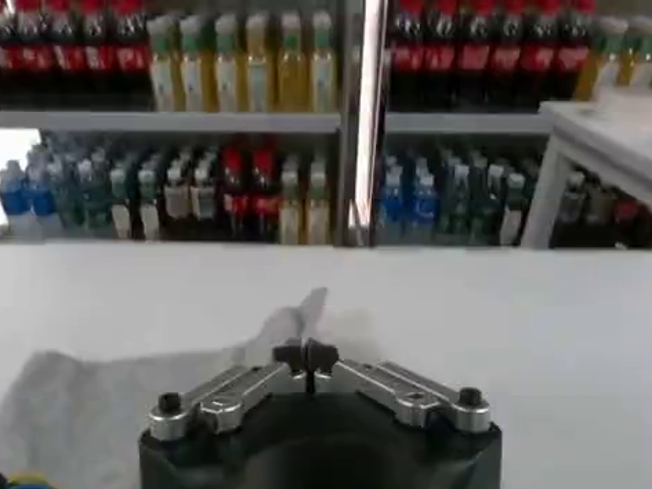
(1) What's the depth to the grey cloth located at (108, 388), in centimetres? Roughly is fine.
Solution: 22
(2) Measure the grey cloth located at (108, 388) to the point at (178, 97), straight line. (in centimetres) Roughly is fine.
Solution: 94
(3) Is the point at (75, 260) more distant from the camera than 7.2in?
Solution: yep
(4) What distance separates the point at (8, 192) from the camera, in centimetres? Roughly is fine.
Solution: 111
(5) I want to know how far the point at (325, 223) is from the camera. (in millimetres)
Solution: 1169
